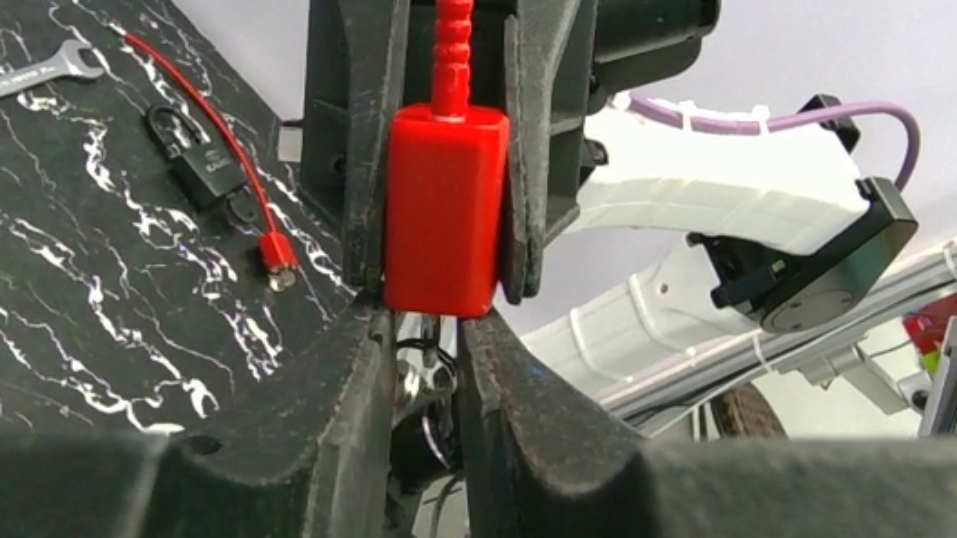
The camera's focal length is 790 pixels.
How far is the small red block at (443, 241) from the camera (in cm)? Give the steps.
True size ~ 3.1 cm
Edge pixels: (441, 313), (449, 121)
Apparent size = sqrt((449 - 441)**2 + (313 - 121)**2) = 192 px
Distance from the camera = focal length * true size / apparent size = 790 * 3.1 / 192 = 12.8 cm
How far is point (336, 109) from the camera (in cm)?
17.9
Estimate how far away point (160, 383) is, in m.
0.546
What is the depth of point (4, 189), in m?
0.528
